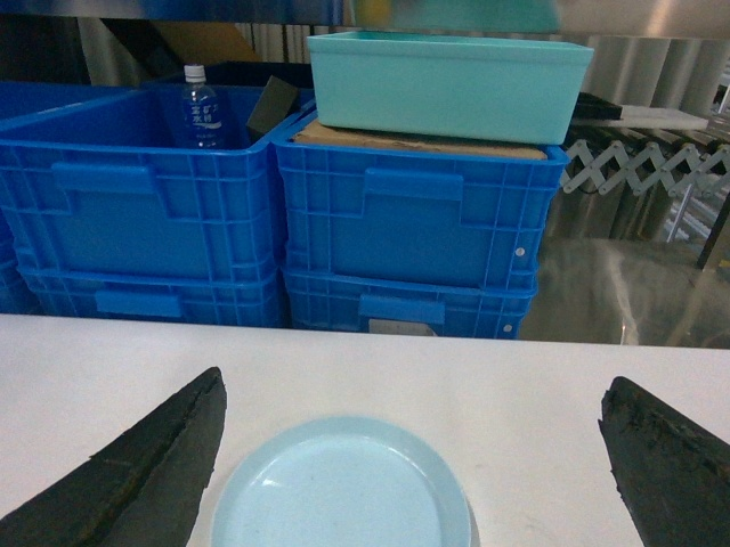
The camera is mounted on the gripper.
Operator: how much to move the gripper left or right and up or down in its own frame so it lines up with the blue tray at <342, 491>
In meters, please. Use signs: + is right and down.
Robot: [-0.035, 0.250]
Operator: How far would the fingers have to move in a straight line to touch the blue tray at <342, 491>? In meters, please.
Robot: 0.295
